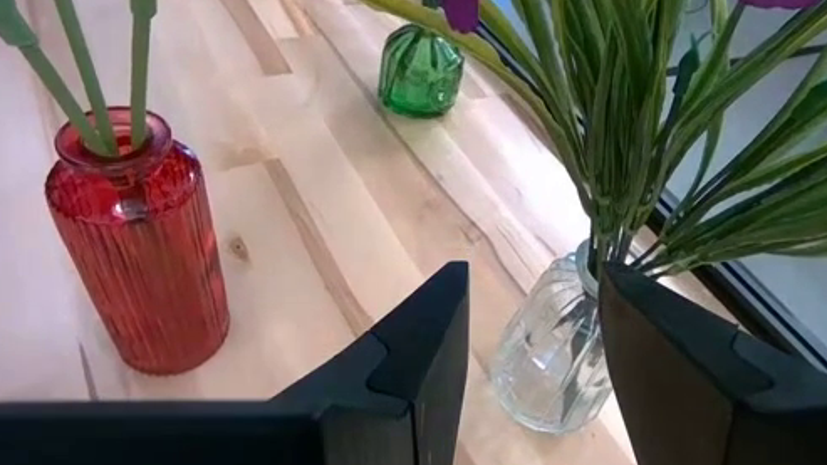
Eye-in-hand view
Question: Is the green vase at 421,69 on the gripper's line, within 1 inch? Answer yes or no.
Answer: no

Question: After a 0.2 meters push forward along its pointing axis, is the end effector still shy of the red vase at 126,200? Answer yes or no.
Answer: no

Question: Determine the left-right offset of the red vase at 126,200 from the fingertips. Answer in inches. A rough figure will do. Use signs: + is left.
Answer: +6

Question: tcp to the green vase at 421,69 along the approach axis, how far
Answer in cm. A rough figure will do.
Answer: 34

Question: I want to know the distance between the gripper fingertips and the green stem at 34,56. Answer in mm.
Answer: 165

